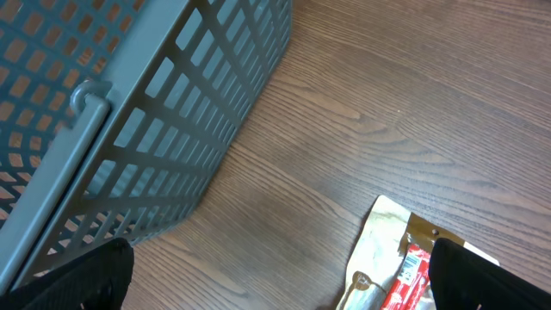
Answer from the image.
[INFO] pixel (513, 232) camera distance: 0.333 metres
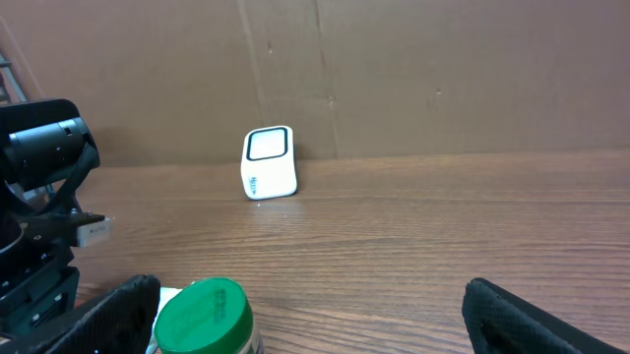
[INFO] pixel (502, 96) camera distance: 0.523 metres
